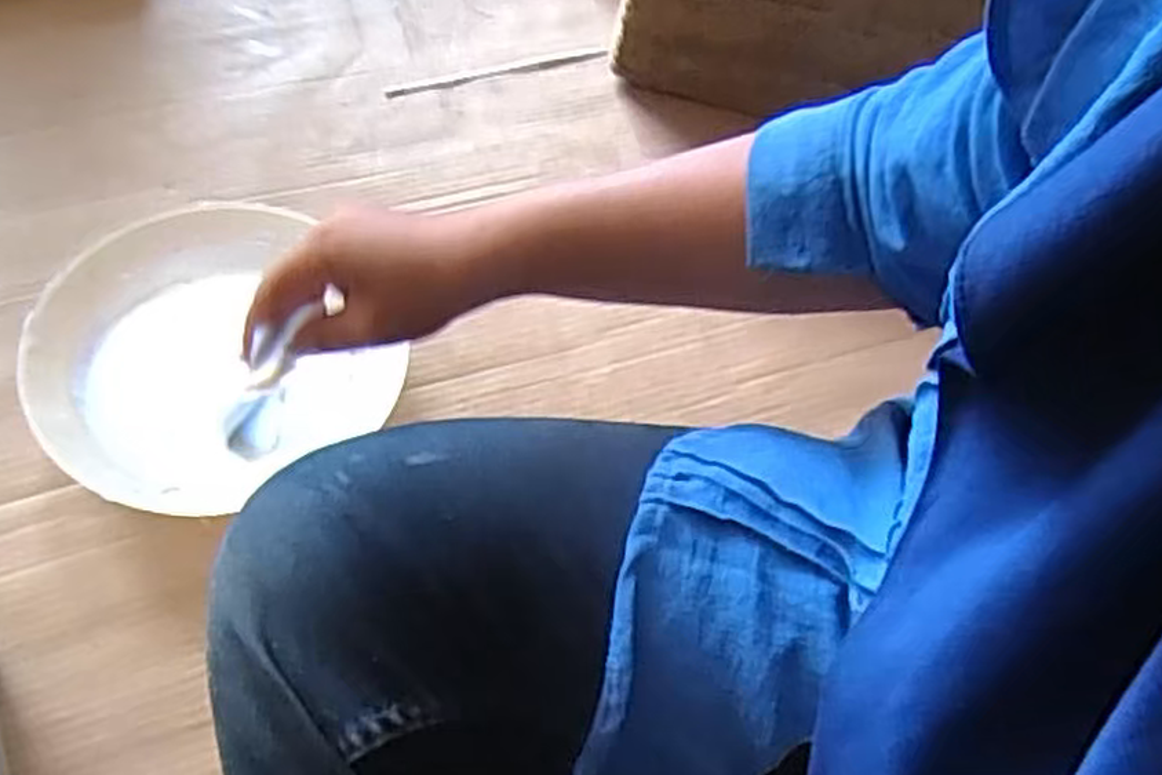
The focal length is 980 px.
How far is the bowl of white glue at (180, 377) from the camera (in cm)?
58.7
